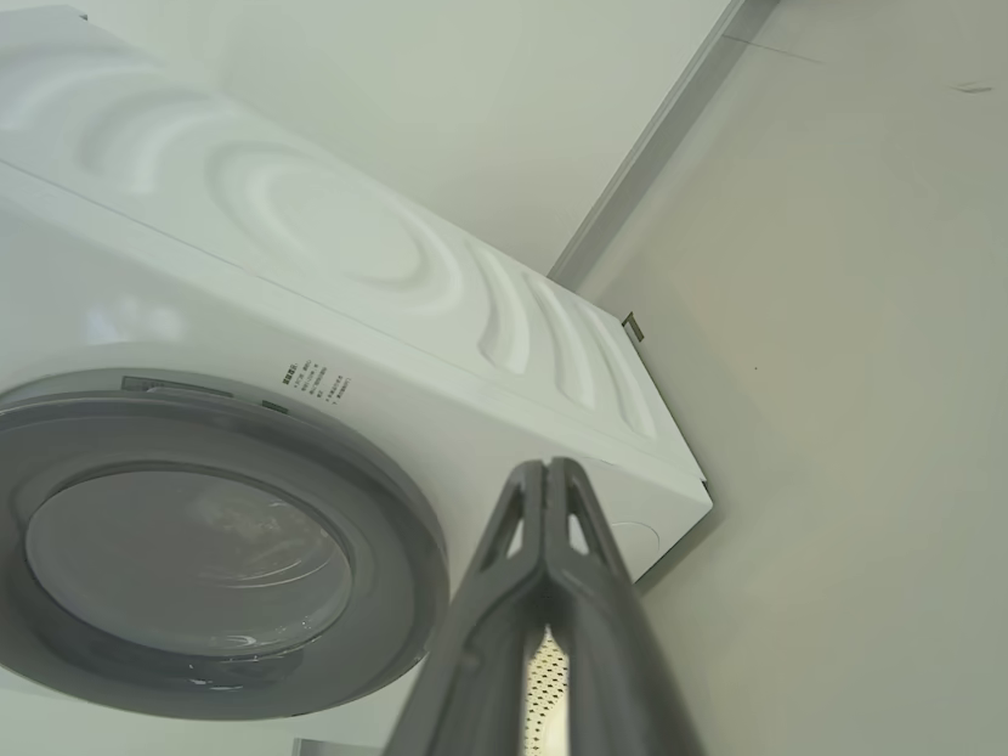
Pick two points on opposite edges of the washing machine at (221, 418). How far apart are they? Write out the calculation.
Actual span ≈ 62.3 cm
Edges: (175, 716), (267, 122)
Span in the image = √((267 - 175)² + (716 - 122)²) = 601 px
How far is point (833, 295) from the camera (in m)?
0.651
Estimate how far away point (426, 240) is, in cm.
64.3
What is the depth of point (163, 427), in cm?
42.6
